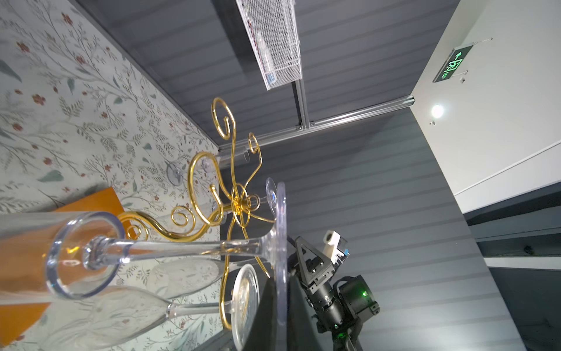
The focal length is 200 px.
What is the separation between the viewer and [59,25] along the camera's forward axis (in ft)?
1.271

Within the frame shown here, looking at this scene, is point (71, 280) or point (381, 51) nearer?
point (71, 280)

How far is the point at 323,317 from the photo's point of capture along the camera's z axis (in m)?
0.423

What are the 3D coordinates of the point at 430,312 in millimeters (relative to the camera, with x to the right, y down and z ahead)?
(494, 420, 647)

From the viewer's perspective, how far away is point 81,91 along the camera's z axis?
402mm

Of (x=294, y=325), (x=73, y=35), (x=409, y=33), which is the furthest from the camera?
(x=409, y=33)

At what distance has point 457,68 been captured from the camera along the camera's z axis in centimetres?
178.9

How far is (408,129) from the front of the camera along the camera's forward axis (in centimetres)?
87.0

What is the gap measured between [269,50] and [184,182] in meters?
0.468

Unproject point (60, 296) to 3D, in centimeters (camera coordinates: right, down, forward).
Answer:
(-10.9, 5.6, 9.7)

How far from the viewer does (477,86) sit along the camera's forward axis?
1.789 m

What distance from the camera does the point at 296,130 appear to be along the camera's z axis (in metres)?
0.966

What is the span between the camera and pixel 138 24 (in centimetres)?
50.6

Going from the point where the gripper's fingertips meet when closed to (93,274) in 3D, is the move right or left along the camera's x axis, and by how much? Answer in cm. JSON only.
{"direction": "left", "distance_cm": 10.1}

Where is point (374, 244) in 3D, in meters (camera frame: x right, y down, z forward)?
(0.355, 0.242, 0.747)

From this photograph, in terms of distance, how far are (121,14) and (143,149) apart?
30.9cm

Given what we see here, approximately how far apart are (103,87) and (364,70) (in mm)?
793

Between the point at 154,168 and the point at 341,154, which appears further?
the point at 341,154

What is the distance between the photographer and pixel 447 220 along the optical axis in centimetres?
72.0

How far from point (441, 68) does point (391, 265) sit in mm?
1944

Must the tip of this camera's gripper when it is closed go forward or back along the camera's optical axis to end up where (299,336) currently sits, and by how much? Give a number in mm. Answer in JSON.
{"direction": "back", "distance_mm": 34}

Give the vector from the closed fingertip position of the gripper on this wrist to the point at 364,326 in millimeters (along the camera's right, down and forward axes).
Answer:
(288, 431, 577)

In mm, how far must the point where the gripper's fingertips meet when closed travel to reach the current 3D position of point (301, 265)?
313

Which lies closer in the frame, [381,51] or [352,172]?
[381,51]

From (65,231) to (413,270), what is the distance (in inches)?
34.52

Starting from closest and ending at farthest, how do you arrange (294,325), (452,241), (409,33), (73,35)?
1. (294,325)
2. (73,35)
3. (409,33)
4. (452,241)

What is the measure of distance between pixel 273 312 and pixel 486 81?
2.553 meters
